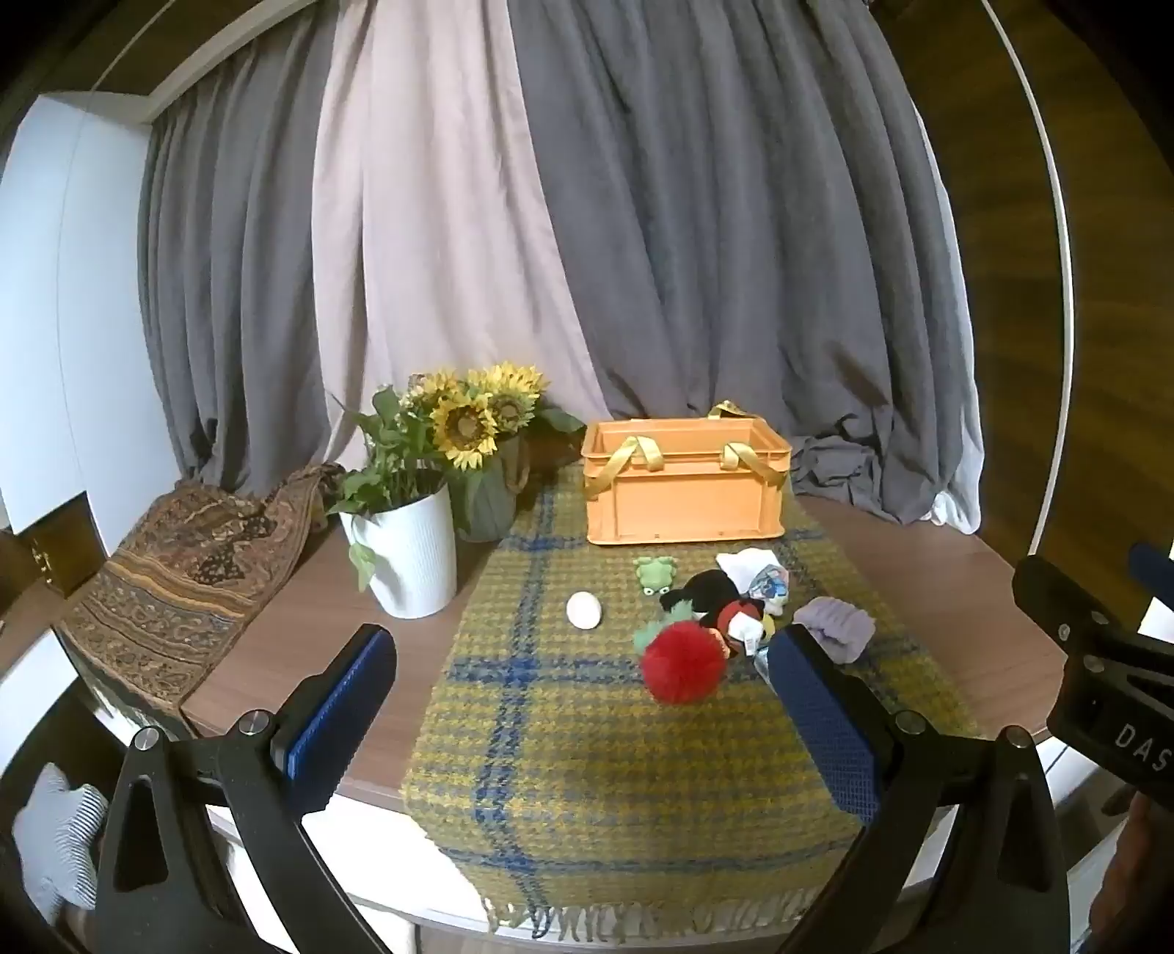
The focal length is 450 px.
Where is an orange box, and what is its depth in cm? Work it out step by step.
Pixel: (687, 485)
Edge pixels: (583, 478), (790, 468)
Apparent size = √((790 − 583)² + (478 − 468)²) = 207 px
Real size ≈ 28.4 cm
Depth = focal length × real size ÷ apparent size = 450 × 28.4 ÷ 207 = 61.7 cm
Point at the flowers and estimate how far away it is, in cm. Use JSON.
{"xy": [470, 419], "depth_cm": 56.6}
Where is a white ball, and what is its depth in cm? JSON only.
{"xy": [584, 610], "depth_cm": 47.5}
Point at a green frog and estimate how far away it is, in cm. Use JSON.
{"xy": [655, 573], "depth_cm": 53.0}
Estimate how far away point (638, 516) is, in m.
0.629
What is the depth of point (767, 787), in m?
0.273
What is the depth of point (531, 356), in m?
0.729
